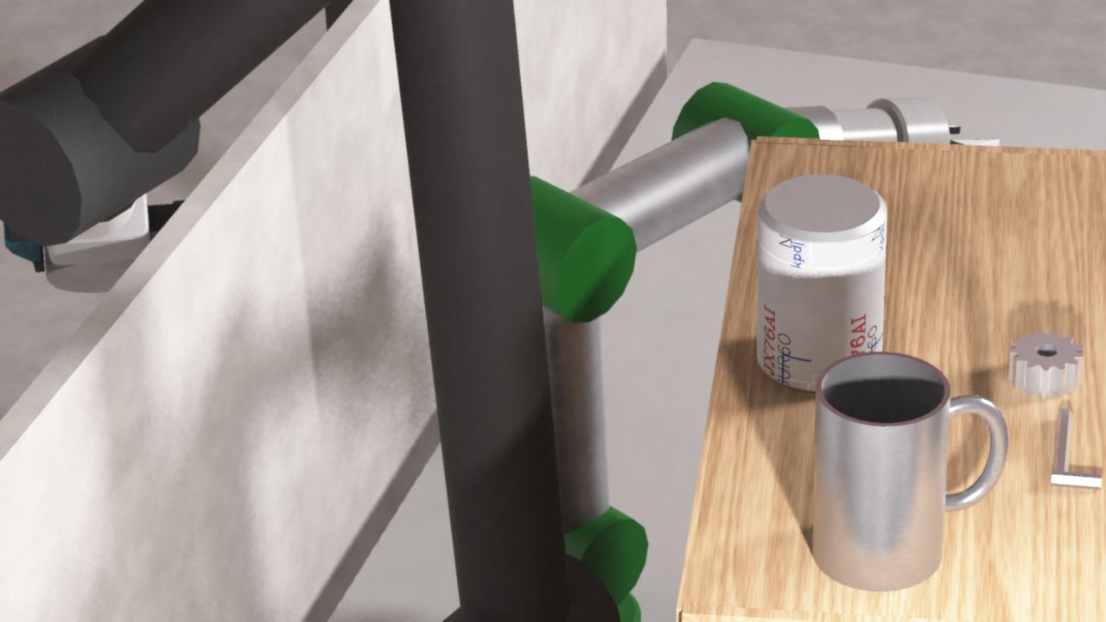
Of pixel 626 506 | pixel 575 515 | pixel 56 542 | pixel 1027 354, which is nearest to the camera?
pixel 1027 354

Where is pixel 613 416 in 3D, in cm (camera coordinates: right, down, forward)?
(5.1, 8.9, 257.1)

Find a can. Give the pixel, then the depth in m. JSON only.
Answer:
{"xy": [818, 276], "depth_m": 1.749}

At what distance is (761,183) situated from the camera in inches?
78.90

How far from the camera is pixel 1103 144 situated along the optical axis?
115.47 inches

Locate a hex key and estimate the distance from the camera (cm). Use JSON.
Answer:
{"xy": [1064, 456], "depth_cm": 172.4}

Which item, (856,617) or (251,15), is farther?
(251,15)

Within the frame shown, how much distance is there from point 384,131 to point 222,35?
55.1cm

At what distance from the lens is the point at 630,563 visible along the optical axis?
2250 millimetres

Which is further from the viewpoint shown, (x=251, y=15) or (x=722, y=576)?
(x=251, y=15)

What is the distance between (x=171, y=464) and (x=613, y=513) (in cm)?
33.6

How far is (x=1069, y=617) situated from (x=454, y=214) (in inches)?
19.96

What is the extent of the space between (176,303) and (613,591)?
409 millimetres

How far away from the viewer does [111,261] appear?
212.6cm

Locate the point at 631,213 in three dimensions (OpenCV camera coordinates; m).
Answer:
(0.055, -0.068, 2.145)

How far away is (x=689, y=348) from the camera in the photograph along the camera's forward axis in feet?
8.711

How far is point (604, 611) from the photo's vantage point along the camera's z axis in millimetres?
2134

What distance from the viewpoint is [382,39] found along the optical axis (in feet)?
7.758

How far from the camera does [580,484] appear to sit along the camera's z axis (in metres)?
2.195
